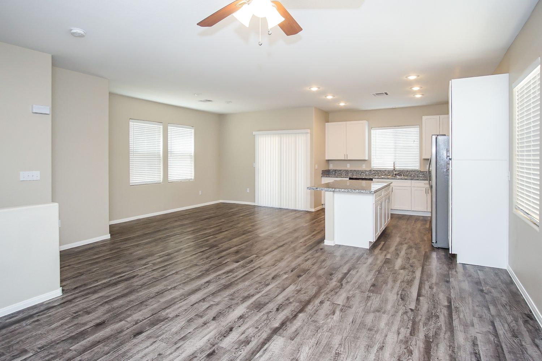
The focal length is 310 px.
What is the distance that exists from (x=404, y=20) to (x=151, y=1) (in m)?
2.29

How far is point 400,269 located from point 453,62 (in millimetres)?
2849

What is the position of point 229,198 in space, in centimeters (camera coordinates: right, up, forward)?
(-120, -51, 894)

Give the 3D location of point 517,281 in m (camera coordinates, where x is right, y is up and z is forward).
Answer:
(2.47, -1.01, 3.06)

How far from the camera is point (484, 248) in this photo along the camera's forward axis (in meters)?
3.65

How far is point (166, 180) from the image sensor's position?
23.8 ft

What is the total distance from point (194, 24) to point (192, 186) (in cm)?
547

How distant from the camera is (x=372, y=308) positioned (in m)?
2.62

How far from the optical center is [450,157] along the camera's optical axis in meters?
3.78

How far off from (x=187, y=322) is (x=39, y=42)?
3463 millimetres

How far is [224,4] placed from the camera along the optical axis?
103 inches

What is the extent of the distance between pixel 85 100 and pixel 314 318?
4503 mm

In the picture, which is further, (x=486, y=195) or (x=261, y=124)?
(x=261, y=124)

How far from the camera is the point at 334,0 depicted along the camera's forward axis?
7.01 feet

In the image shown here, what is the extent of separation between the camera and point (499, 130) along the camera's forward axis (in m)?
3.50

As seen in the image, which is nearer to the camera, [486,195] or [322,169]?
[486,195]

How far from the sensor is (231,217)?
671 centimetres

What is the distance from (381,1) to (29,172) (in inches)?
168

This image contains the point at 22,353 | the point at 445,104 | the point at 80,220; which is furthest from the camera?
the point at 445,104

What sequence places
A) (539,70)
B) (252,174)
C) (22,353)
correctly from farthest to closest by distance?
(252,174), (539,70), (22,353)

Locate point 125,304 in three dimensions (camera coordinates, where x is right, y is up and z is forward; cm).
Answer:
(-129, -110, 271)

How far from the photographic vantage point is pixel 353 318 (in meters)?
2.45
